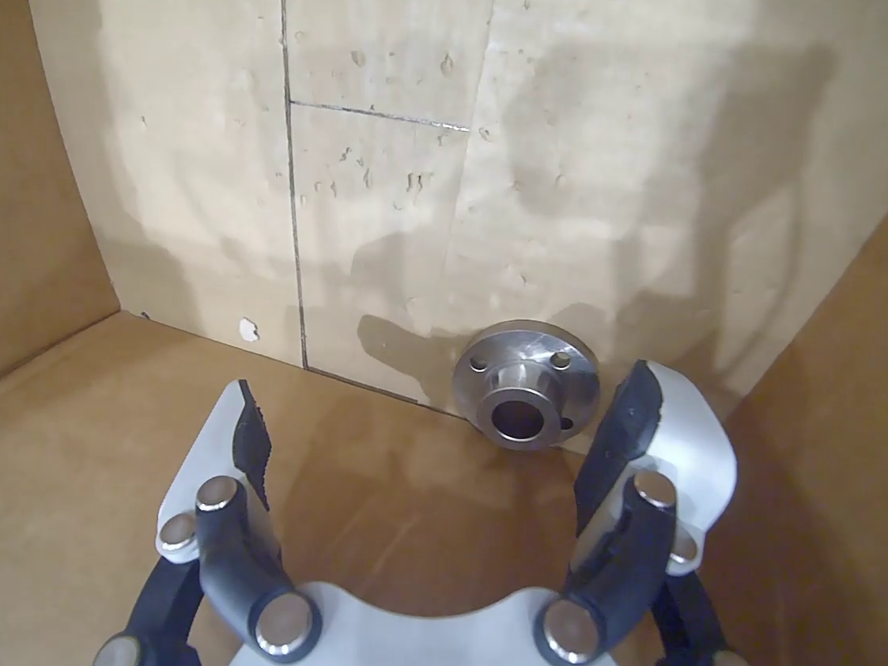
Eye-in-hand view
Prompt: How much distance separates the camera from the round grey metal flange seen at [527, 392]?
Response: Approximately 146 millimetres

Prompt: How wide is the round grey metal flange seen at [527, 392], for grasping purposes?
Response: Approximately 61 millimetres

